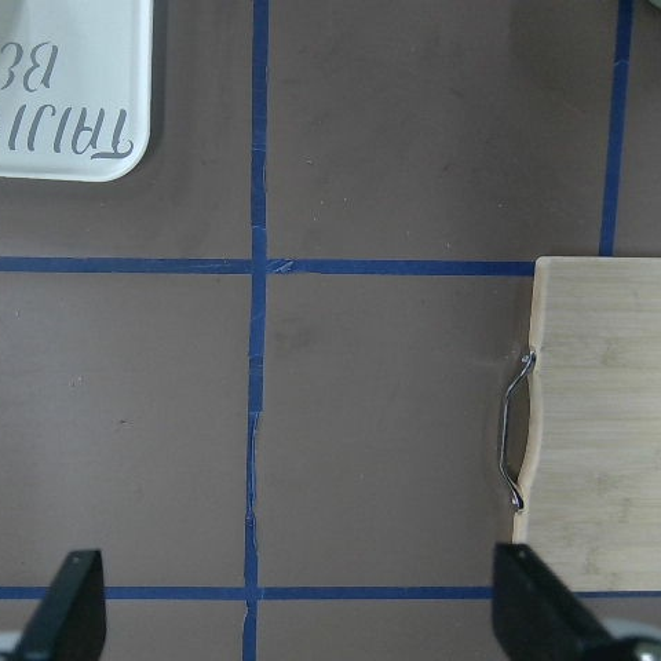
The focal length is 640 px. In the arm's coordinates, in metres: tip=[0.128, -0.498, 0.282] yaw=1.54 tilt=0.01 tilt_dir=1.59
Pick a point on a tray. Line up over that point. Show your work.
Tray: at (48, 99)
Going straight down, the gripper lands at: (260, 376)
Gap right in the image ~ -0.134 m
Gap up in the image ~ 0.187 m
Image right, in the arm's axes = (cos(yaw), sin(yaw)) = (cos(1.54), sin(1.54)) = (0.031, 1.000)
Image up, in the arm's axes = (-sin(yaw), cos(yaw)) = (-1.000, 0.031)
Move = gap right * image right + gap up * image up = -0.134 * (0.031, 1.000) + 0.187 * (-1.000, 0.031) = (-0.191, -0.128) m
Goal = tip + move = (0.128, -0.498) + (-0.191, -0.128) = (-0.063, -0.626) m
Distance to move = sqrt((-0.191)**2 + (-0.128)**2) = 0.230 m
Lined up before moving (within 0.02 m)? 0.230 >= 0.02, so no
